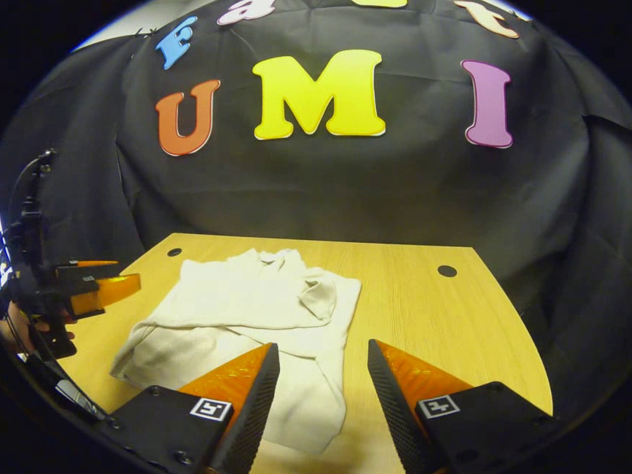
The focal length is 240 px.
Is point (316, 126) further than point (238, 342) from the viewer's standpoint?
Yes

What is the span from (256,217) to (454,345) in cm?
69.4

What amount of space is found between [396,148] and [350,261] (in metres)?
0.374

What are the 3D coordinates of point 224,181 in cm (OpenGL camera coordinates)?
(-30.7, 21.1, -73.1)

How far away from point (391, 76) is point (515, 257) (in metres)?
0.757

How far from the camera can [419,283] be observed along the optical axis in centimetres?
52.6

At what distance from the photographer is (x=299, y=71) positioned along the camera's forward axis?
1.637 feet

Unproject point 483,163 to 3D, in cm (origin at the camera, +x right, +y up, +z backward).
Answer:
(46.7, 24.0, -50.8)

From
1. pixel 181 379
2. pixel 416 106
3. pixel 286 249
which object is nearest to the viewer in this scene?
pixel 181 379

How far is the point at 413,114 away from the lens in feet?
1.631

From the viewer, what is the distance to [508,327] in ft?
1.098

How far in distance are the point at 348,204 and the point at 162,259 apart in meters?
0.651

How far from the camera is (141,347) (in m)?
0.318

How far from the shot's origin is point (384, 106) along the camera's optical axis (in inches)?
19.96

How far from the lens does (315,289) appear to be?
430mm

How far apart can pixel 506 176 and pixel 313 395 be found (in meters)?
0.767

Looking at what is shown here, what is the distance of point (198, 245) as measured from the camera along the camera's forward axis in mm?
773

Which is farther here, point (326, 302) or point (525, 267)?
point (525, 267)

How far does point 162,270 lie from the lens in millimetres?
615

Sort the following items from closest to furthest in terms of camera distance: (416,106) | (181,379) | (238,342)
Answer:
1. (181,379)
2. (238,342)
3. (416,106)

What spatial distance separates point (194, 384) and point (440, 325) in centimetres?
44.6

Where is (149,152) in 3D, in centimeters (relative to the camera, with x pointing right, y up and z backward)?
(-67.7, 39.3, -72.1)

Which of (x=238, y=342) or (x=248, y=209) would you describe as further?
(x=248, y=209)
